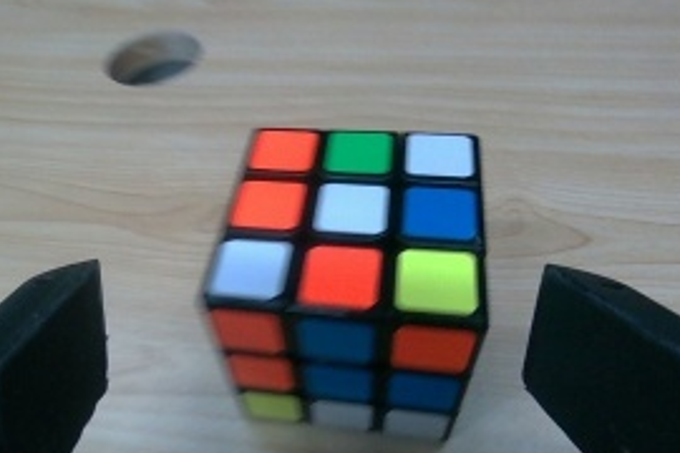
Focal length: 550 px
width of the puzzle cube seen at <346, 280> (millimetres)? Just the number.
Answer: 54
